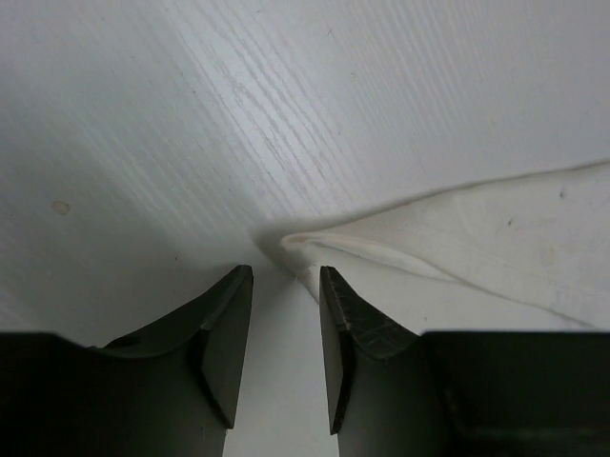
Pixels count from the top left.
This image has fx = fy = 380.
depth check: the point at column 486, row 57 beyond the point at column 54, row 62? (yes/no)
Yes.

Which one is closer to the lens, the point at column 495, row 296 or the point at column 213, row 94, in this image?
The point at column 213, row 94.

Measure the straight-line distance from the point at column 54, row 62 to the point at column 331, row 128. (in cm)
9.5 centimeters.

